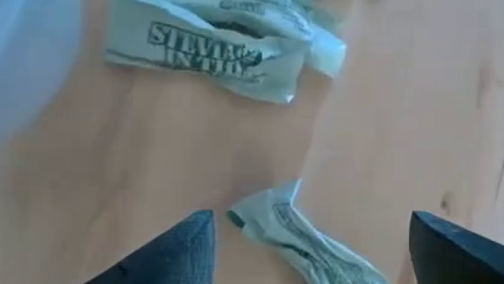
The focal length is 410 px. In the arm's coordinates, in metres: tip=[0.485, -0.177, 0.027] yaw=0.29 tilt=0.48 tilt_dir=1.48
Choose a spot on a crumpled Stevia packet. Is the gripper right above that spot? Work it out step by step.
Crumpled Stevia packet: at (319, 263)
Spot straight below the gripper: (299, 220)
Error right in the picture ≈ 0.007 m
Error up in the picture ≈ -0.015 m
Picture right, in the arm's axes = (cos(yaw), sin(yaw)) = (cos(0.29), sin(0.29)) = (0.958, 0.286)
Picture up, in the arm's axes = (-sin(yaw), cos(yaw)) = (-0.286, 0.958)
Move = error right * picture right + error up * picture up = 0.007 * (0.958, 0.286) + (-0.015) * (-0.286, 0.958) = (0.011, -0.012) m
New position = tip + move = (0.485, -0.177) + (0.011, -0.012) = (0.496, -0.189) m
Length of the move = sqrt(0.011^2 + (-0.012)^2) = 0.016 m
Lined up (within 0.02 m)? 0.016 < 0.02, so yes
